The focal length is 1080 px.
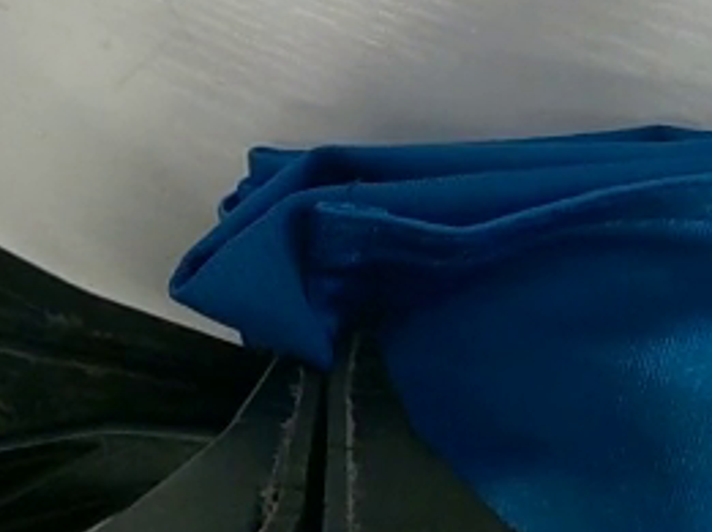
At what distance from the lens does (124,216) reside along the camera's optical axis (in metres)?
0.21

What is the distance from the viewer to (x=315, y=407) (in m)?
0.12

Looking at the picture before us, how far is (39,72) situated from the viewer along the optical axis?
215 mm

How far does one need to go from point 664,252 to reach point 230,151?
84 mm

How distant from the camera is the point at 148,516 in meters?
0.09

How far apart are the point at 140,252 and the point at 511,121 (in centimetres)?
8.1

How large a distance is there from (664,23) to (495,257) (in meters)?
0.04

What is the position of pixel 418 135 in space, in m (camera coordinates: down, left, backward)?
(-0.022, -0.011, -0.181)

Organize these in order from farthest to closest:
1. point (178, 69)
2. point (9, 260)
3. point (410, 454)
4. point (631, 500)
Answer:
point (178, 69) → point (631, 500) → point (9, 260) → point (410, 454)

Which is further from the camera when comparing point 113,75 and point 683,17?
point 113,75

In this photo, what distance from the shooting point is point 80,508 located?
0.16 meters

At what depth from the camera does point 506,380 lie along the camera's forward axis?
0.528 feet

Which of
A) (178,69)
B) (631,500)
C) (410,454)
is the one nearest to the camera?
(410,454)

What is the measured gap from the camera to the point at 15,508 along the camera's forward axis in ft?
0.49

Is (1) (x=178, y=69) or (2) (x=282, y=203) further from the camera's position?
(1) (x=178, y=69)

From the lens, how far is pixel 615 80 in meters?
0.16

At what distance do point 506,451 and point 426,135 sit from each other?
54mm

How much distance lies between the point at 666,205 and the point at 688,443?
0.117 ft

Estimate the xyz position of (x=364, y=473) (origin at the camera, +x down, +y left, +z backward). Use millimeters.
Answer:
(18, -1, -96)

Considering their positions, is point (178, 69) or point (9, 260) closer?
point (9, 260)

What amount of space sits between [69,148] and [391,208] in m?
0.09

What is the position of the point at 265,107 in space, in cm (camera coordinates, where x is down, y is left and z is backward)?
(-2.8, 1.6, -19.3)

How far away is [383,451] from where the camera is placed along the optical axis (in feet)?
0.34
